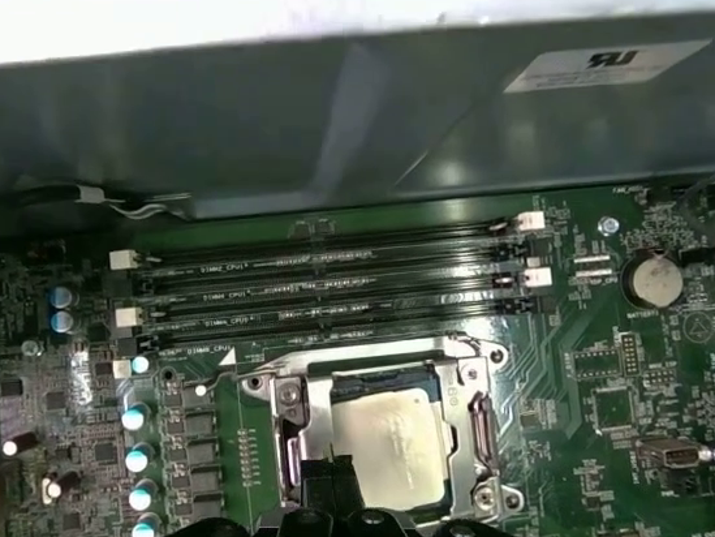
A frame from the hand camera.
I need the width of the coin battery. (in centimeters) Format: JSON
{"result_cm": 2.3}

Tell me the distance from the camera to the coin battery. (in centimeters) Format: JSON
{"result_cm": 20.0}

